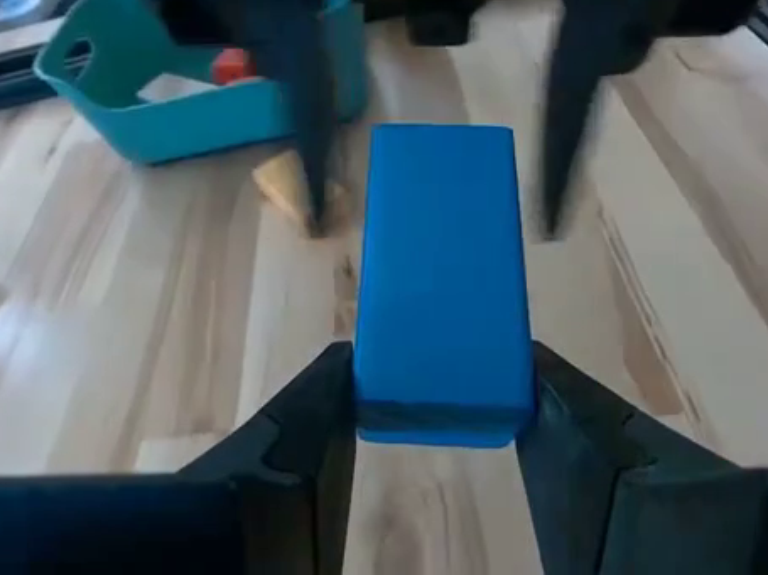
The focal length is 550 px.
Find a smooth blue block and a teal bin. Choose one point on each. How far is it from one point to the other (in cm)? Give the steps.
Smooth blue block: pixel (443, 336), depth ≈ 9.2 cm
Teal bin: pixel (230, 117), depth ≈ 33.8 cm
Difference across the image ≈ 15.0 cm
Depth difference = 33.8 − 9.2 = 24.6 cm
Total distance = √(difference across the image² + depth difference²) = √(15.0² + 24.6²) = 28.8 cm
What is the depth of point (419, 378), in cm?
8.8
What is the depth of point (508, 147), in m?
0.11
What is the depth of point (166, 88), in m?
0.38
